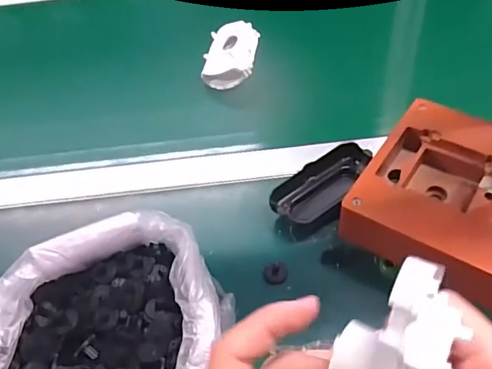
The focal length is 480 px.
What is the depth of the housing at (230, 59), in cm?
59.9
